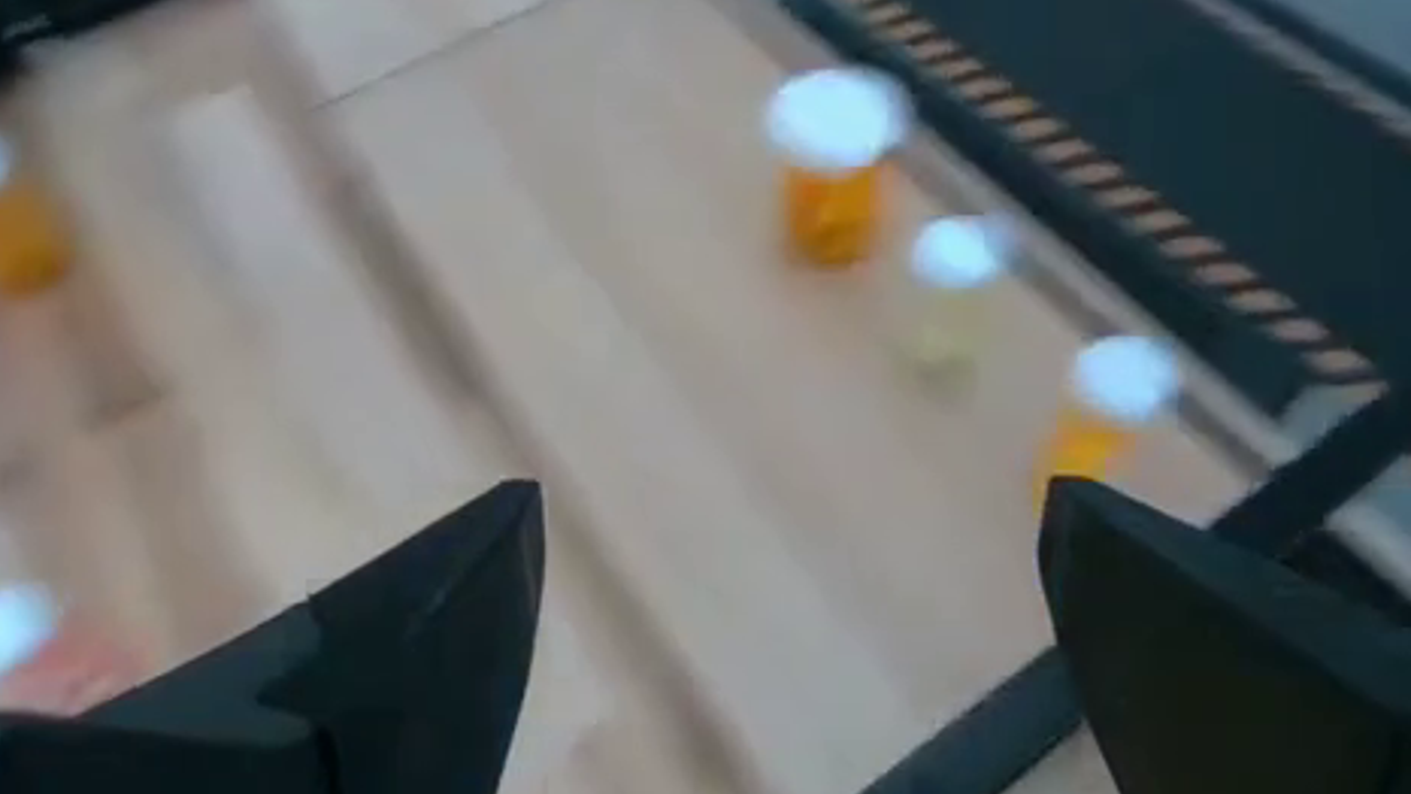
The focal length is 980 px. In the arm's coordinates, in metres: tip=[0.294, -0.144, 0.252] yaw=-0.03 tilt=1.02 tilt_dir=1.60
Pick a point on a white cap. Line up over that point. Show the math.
White cap: at (837, 107)
Going straight down, the gripper lands: below the image
Offset right in the image ≈ 0.026 m
Offset up in the image ≈ 0.232 m
Image right, in the arm's axes = (cos(yaw), sin(yaw)) = (cos(-0.03), sin(-0.03)) = (1.000, -0.030)
Image up, in the arm's axes = (-sin(yaw), cos(yaw)) = (0.030, 1.000)
Move = offset right * image right + offset up * image up = 0.026 * (1.000, -0.030) + 0.232 * (0.030, 1.000) = (0.033, 0.231) m
Target = tip + move = (0.294, -0.144) + (0.033, 0.231) = (0.327, 0.087) m
Length of the move = sqrt(0.033^2 + 0.231^2) = 0.233 m
Lined up before moving (within 0.02 m)? 0.233 >= 0.02, so no
